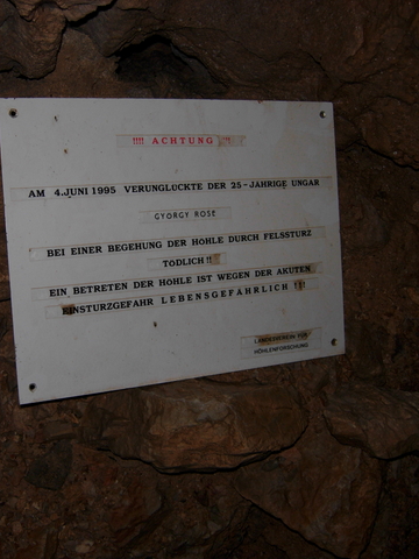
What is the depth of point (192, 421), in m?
0.829
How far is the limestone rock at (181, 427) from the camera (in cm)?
87.6
